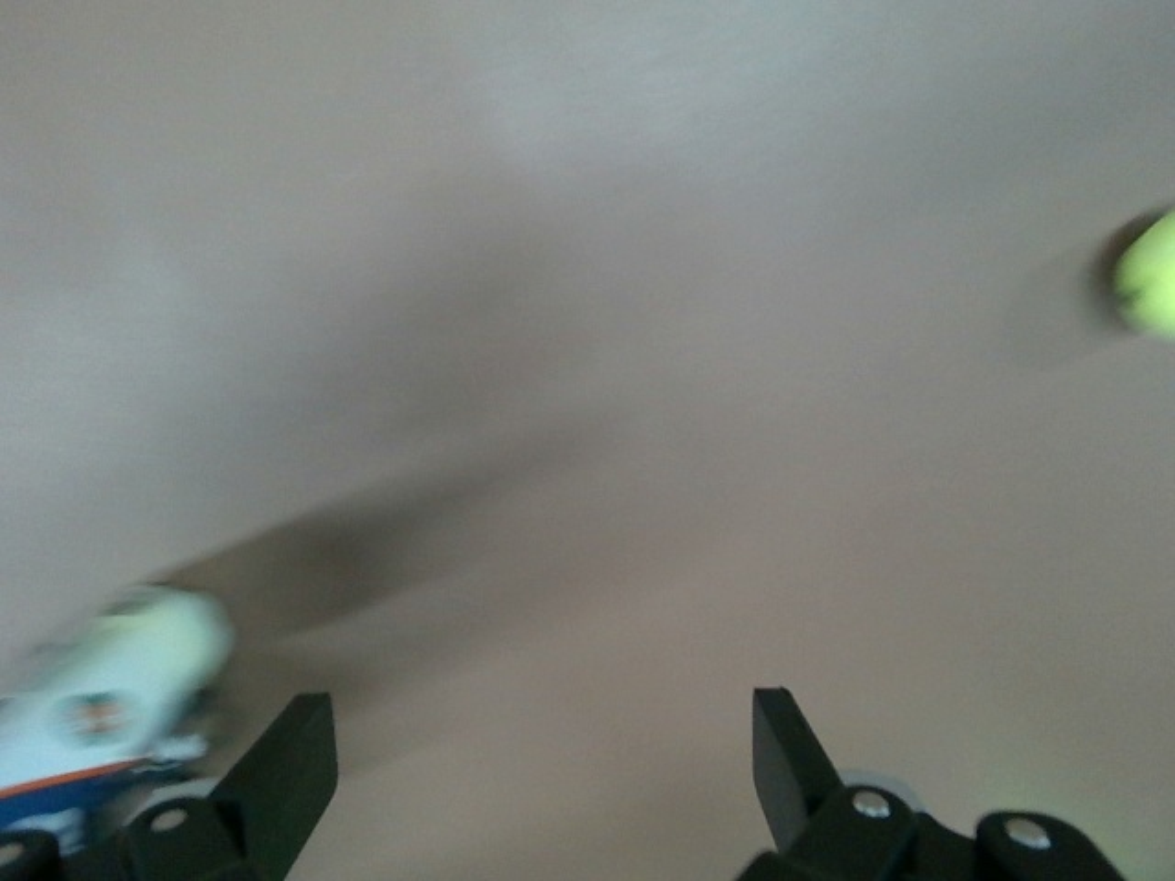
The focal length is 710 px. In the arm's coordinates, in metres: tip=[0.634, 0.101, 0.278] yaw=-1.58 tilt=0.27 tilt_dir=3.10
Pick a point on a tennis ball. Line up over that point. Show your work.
Tennis ball: at (1144, 274)
Going straight down, the gripper lands at: (571, 367)
Offset right in the picture: about 0.303 m
Offset up in the picture: about 0.058 m
Picture right, in the arm's axes = (cos(yaw), sin(yaw)) = (cos(-1.58), sin(-1.58)) = (-0.009, -1.000)
Picture up, in the arm's axes = (-sin(yaw), cos(yaw)) = (1.000, -0.009)
Move = offset right * picture right + offset up * picture up = 0.303 * (-0.009, -1.000) + 0.058 * (1.000, -0.009) = (0.055, -0.304) m
Target = tip + move = (0.634, 0.101) + (0.055, -0.304) = (0.689, -0.203) m
Distance to move = sqrt(0.055^2 + (-0.304)^2) = 0.309 m
Lined up before the move (within 0.02 m)? 0.309 >= 0.02, so no
